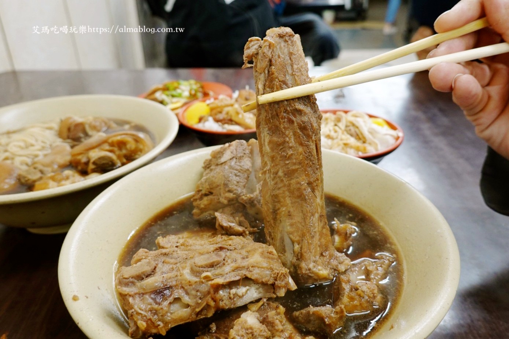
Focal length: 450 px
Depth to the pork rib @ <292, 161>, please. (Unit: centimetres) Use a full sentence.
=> The z-distance from the camera to the pork rib @ <292, 161> is 25.1 cm.
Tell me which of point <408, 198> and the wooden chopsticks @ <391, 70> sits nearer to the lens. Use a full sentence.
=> Of point <408, 198> and the wooden chopsticks @ <391, 70>, the one in front from the camera's view is the wooden chopsticks @ <391, 70>.
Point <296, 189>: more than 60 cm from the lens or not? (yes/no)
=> No.
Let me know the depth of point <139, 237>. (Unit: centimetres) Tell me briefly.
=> The distance between the lens and point <139, 237> is 30.6 cm.
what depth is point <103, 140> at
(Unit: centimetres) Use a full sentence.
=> From the viewpoint of this photo, point <103, 140> is 37.2 cm away.
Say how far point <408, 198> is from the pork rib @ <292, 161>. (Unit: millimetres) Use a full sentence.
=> distance from point <408, 198> to the pork rib @ <292, 161> is roughly 89 mm
